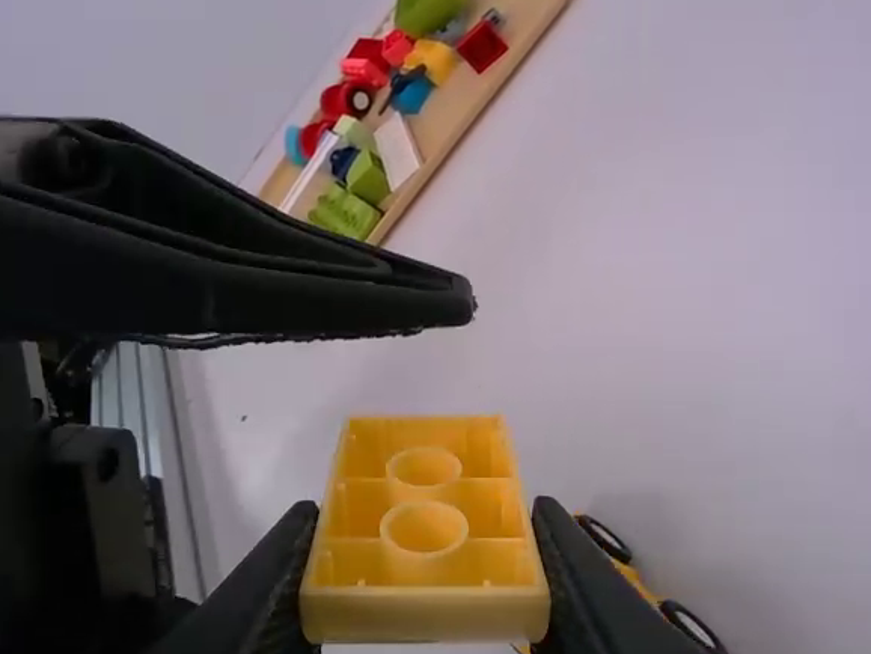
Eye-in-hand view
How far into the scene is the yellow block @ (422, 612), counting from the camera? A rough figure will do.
7 cm
